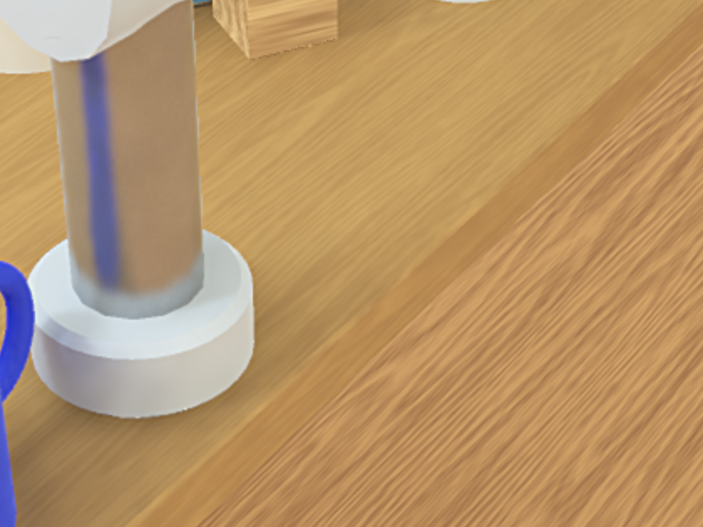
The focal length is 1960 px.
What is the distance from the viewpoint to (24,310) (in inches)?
26.69

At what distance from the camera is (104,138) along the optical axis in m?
0.651

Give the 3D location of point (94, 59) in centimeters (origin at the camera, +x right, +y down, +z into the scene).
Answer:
(-8.3, -6.6, 63.3)

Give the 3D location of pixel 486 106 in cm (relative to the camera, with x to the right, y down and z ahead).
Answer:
(6.0, -7.0, 87.7)

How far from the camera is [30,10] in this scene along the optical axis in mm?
621

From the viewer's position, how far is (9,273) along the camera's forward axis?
2.173 feet

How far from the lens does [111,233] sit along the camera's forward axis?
67.5 cm

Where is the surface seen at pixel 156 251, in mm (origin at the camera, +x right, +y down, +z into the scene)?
(-68, -4, 681)

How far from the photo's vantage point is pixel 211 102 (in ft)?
2.877

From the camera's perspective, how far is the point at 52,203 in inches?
32.03

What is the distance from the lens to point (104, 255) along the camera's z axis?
68.1 cm

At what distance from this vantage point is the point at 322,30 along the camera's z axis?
36.00 inches
